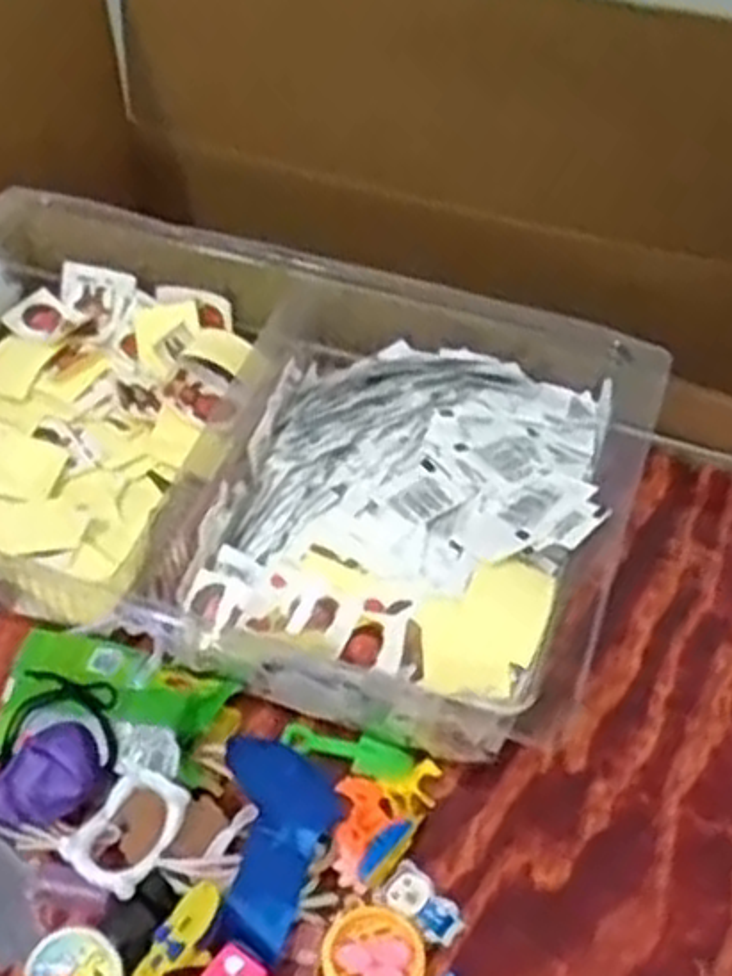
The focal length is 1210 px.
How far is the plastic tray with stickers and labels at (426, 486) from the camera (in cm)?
49.8
